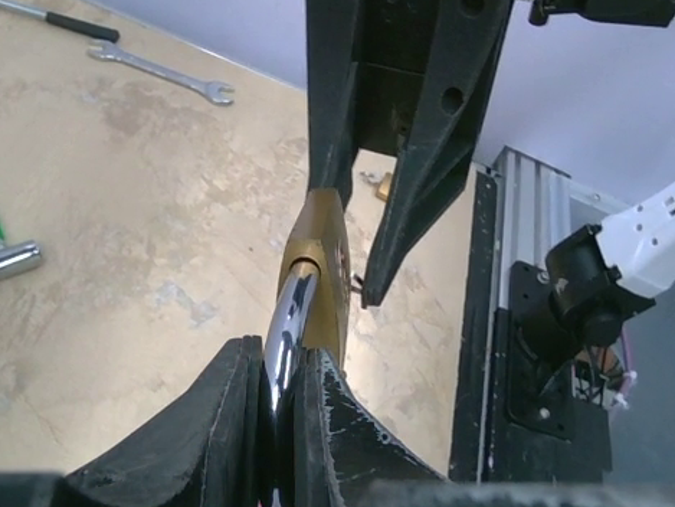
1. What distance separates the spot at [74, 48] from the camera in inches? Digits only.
26.9
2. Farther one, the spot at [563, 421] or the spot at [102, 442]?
spot at [563, 421]
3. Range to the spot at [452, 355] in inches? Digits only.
24.2
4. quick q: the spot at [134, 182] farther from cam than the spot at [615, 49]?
no
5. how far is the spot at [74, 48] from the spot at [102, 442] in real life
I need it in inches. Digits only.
17.9
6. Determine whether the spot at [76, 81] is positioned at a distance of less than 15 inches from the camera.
no
